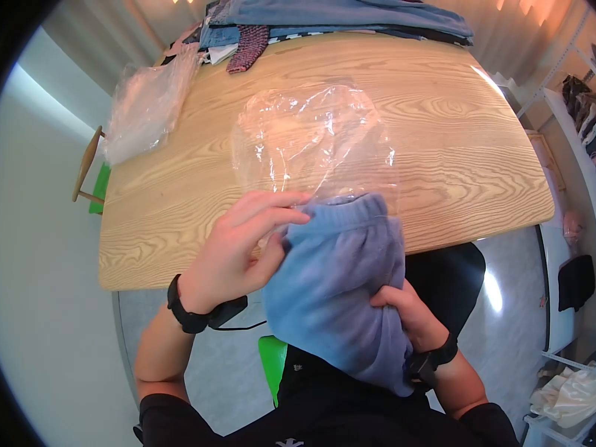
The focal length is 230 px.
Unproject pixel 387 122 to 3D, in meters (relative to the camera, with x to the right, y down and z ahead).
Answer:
(0.162, -0.193, 0.377)

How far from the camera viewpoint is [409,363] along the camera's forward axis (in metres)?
0.261

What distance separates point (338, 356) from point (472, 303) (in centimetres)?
33.4

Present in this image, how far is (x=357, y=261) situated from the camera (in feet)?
0.790

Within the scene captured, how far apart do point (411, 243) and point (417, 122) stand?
239 millimetres

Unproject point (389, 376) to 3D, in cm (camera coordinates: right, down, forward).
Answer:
(11.7, 20.7, 23.9)

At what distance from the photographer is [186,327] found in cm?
21.9

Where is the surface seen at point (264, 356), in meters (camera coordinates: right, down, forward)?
(-0.114, 0.410, 0.625)

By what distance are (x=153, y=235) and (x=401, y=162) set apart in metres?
0.519

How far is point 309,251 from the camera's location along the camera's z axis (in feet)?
0.847

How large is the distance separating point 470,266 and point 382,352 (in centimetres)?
28.7

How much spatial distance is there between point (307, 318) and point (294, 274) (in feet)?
0.181

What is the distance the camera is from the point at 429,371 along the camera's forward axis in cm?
25.4

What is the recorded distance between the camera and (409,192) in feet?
1.129

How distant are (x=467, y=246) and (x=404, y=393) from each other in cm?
31.1

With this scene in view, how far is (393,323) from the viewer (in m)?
0.244

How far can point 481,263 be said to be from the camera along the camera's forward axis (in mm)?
359

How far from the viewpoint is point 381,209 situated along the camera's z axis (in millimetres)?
240
